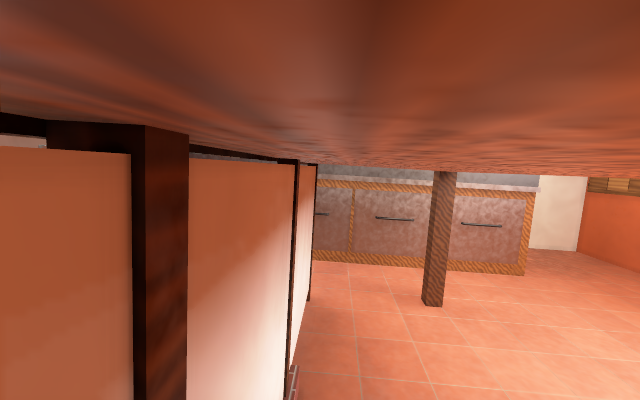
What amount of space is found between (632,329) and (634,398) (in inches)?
37.10

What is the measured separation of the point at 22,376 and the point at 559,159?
0.41 meters

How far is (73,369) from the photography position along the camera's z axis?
166 millimetres

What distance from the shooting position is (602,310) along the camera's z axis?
2286mm

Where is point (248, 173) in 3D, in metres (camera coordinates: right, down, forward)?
(-0.114, -0.042, 0.473)

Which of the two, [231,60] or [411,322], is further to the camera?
[411,322]

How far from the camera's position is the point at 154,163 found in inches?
8.31

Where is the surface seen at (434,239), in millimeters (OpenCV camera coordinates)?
(819, 282, 2117)

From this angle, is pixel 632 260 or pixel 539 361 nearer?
pixel 539 361

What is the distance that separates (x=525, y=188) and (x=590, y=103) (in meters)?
3.37

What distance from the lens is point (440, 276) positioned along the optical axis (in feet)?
7.03

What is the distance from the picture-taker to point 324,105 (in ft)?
0.33

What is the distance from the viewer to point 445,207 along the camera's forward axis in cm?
208.8

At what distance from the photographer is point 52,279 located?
150mm

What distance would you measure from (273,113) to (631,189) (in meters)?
4.91

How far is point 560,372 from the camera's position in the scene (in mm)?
1514

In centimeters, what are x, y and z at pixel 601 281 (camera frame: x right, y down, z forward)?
(281.9, 81.6, 296.4)

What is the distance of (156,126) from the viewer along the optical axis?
20.4 cm

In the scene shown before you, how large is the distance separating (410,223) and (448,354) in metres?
1.50

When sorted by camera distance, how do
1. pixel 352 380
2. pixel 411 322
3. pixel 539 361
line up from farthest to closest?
pixel 411 322
pixel 539 361
pixel 352 380

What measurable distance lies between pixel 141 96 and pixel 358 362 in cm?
165.5

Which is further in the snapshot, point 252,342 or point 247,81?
point 252,342

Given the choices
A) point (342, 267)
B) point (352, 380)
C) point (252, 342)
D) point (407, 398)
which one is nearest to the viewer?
point (252, 342)
